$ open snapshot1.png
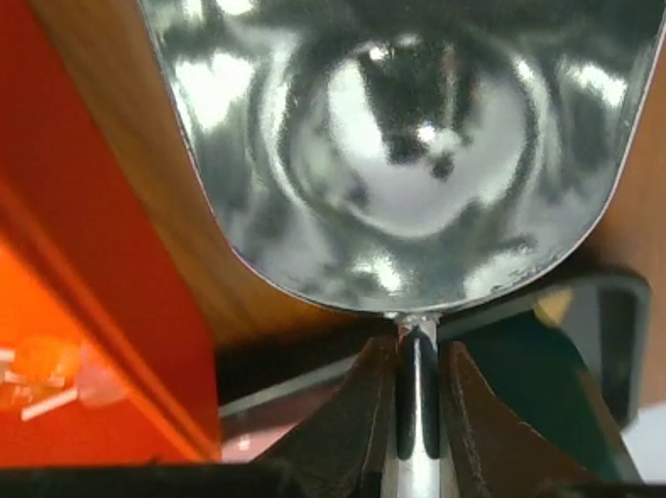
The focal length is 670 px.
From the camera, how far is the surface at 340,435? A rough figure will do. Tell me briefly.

Looks like 9 centimeters.

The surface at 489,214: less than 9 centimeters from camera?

no

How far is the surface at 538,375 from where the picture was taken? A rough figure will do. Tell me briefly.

24 centimeters or so.

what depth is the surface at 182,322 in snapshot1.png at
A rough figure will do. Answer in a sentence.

The camera is 22 centimeters from the surface at 182,322 in snapshot1.png.

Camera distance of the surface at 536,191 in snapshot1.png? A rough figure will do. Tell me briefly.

Roughly 11 centimeters from the viewpoint.

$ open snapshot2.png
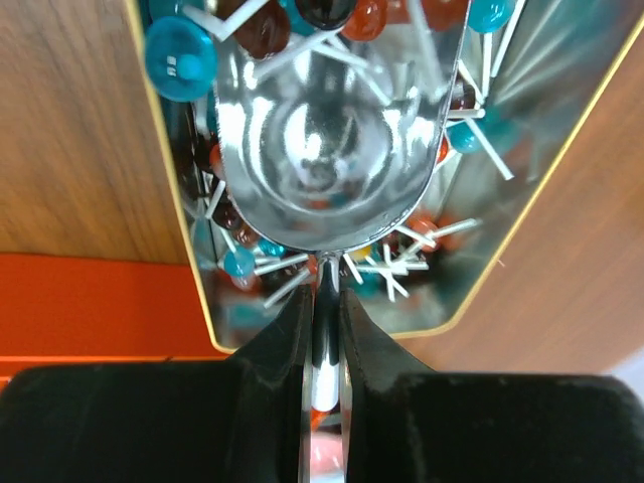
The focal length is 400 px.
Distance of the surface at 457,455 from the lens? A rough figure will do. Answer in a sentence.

It's about 3 centimeters away.

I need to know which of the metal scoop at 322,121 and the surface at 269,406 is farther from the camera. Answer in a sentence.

The metal scoop at 322,121 sits farther back.

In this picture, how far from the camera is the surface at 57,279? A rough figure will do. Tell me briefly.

18 centimeters, roughly.

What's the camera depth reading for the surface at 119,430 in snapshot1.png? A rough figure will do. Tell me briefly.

Close to 26 centimeters.

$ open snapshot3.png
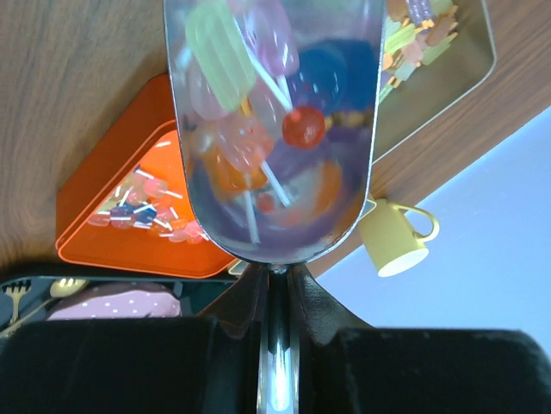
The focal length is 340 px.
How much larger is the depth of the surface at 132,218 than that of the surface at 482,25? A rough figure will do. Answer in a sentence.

It's 10 centimeters farther away.

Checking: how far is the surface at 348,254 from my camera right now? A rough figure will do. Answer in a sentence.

I'd say 70 centimeters.

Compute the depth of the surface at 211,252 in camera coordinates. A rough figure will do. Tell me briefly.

44 centimeters from the camera.

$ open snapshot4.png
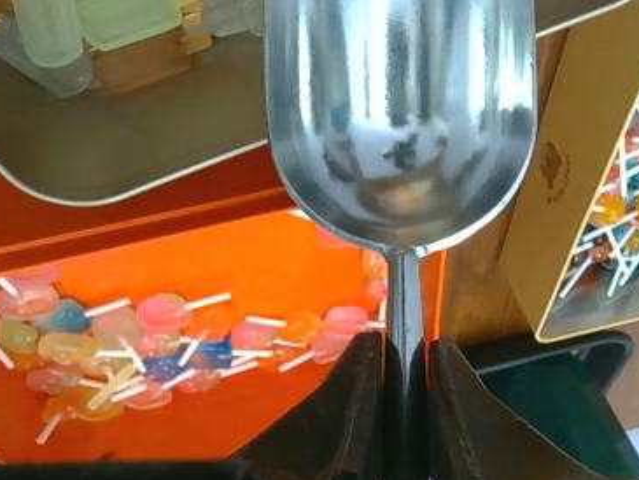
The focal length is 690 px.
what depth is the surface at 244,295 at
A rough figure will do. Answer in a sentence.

That's 33 centimeters.

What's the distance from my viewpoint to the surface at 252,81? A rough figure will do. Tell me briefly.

Around 21 centimeters.

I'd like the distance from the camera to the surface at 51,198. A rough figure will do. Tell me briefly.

19 centimeters, roughly.

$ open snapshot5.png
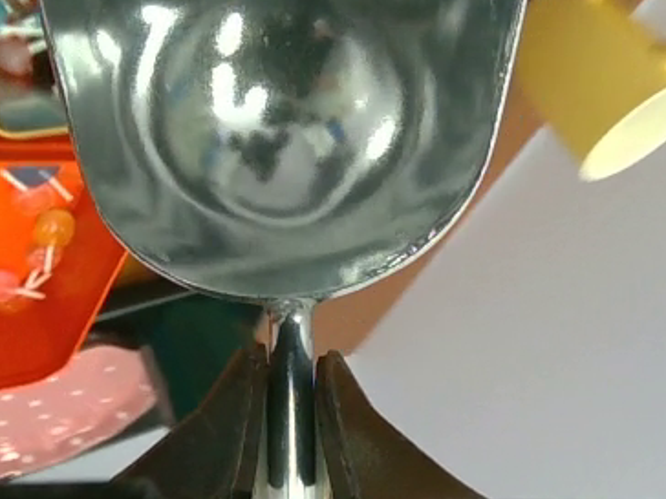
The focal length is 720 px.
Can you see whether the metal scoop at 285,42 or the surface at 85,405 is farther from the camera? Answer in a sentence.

The surface at 85,405, it's more distant.

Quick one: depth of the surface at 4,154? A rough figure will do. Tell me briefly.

Depth: 27 centimeters.

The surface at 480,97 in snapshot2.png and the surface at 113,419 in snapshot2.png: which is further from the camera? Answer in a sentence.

The surface at 480,97 in snapshot2.png lies farther out.

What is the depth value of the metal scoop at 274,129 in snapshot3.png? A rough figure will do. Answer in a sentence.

The metal scoop at 274,129 in snapshot3.png sits about 11 centimeters away.

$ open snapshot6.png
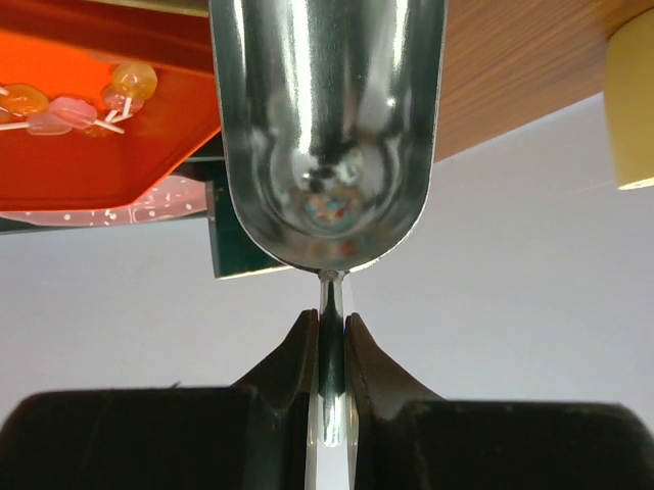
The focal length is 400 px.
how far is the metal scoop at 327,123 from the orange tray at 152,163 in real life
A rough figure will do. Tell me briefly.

Roughly 15 centimeters.

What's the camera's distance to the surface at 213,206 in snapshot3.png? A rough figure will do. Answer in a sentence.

It's about 11 centimeters away.

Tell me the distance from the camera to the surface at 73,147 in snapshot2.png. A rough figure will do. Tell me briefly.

Depth: 15 centimeters.

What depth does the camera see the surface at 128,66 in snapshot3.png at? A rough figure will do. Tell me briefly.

Close to 24 centimeters.

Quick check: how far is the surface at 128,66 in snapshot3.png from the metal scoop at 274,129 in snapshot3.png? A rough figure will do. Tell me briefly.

About 18 centimeters.

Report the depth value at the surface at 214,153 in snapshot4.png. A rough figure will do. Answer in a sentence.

It's roughly 19 centimeters from the lens.

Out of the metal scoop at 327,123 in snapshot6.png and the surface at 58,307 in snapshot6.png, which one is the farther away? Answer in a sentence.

The surface at 58,307 in snapshot6.png is more distant.

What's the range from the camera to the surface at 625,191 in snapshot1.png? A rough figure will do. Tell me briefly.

About 24 centimeters.

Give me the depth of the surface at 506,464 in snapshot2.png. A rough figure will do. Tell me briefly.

About 3 centimeters.

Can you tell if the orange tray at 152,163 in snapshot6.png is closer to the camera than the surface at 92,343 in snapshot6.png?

yes

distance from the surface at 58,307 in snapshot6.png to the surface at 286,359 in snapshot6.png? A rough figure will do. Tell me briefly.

53 centimeters or so.

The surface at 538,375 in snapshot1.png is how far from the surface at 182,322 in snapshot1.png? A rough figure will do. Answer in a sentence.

My estimate is 13 centimeters.

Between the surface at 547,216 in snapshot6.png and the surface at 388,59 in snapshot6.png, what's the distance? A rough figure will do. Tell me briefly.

Just about 40 centimeters.

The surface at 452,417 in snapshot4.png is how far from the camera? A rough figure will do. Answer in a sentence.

That's 9 centimeters.

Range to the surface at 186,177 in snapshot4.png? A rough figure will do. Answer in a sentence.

Its depth is about 22 centimeters.

